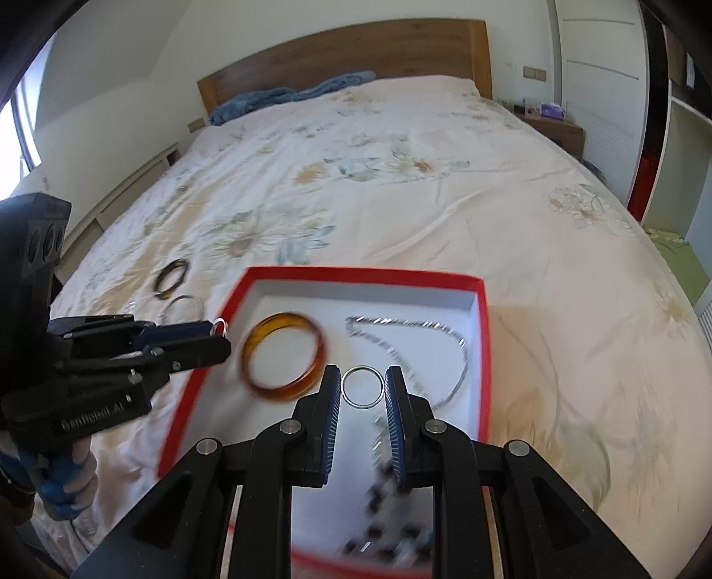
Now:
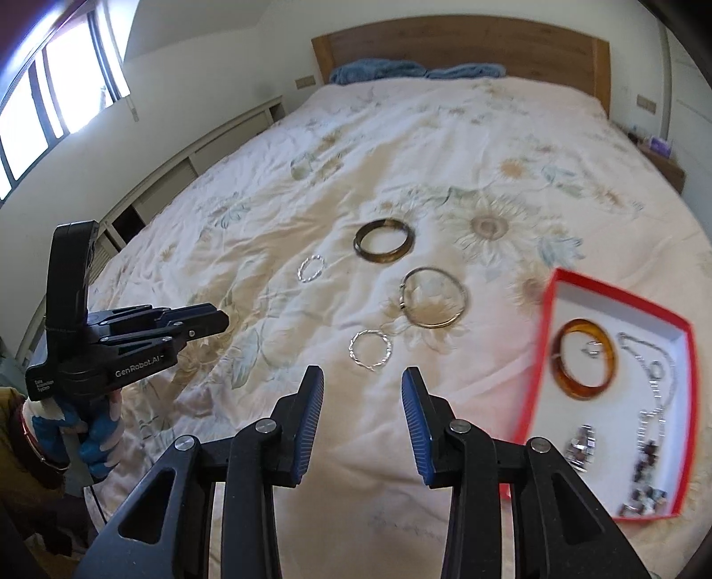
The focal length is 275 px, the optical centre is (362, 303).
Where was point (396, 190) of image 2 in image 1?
[196, 230]
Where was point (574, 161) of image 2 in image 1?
[390, 144]
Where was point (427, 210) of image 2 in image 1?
[202, 243]
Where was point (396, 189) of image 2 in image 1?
[197, 229]
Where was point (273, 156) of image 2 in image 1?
[144, 213]
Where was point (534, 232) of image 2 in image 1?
[283, 235]
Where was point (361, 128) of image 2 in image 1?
[212, 170]
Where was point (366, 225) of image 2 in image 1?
[165, 268]
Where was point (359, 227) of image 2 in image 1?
[160, 271]
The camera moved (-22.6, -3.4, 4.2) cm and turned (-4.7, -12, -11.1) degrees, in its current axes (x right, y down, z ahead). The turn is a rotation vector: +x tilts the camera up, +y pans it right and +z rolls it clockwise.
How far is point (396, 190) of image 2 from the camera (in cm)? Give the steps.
In image 1: (196, 230)
Lens distortion: too large to triangulate
Estimated depth ≈ 41.1 cm
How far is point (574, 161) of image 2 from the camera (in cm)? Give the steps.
In image 1: (390, 144)
Lens distortion: too large to triangulate
Estimated depth ≈ 39.4 cm
